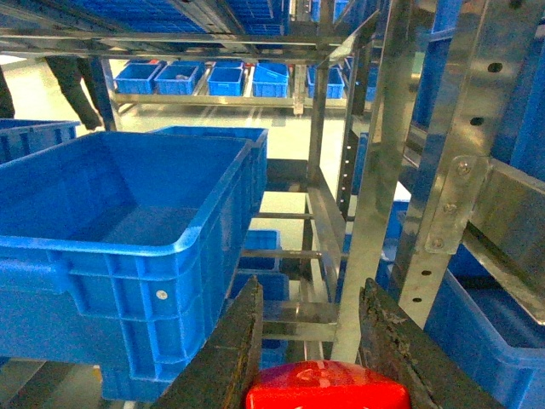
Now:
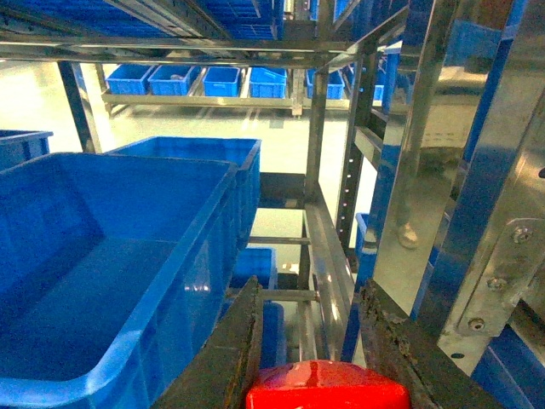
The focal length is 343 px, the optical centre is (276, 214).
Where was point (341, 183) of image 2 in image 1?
[339, 169]
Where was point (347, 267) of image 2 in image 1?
[346, 231]
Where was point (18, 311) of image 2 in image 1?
hidden
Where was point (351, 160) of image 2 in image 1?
[349, 147]
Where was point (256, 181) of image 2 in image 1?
[264, 164]
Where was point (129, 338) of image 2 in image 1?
[194, 228]
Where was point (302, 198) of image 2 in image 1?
[305, 182]
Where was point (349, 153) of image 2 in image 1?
[347, 141]
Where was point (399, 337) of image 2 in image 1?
on the gripper
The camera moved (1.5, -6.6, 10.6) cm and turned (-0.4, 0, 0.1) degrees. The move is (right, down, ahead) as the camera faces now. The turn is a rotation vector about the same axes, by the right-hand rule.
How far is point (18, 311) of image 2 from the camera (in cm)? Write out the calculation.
In image 1: hidden, so can't triangulate
Depth by eye: about 46.1 cm
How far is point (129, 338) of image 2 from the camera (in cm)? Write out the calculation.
In image 1: (194, 228)
Lens distortion: small
Without the rotation = (194, 228) rotated by (0.4, 0, -0.1) degrees = (194, 226)
Disparity in y = 226 - 338 = -112 px
Pixels from centre = 226 - 214 = 12 px
Depth = (focal length * move down - pixels from centre * move ahead) / disparity = (343 * (-6.6) - 12 * 10.6) / (-112) = (-2263.8 - 127.2) / (-112) = -2391 / (-112) = 21.3 cm
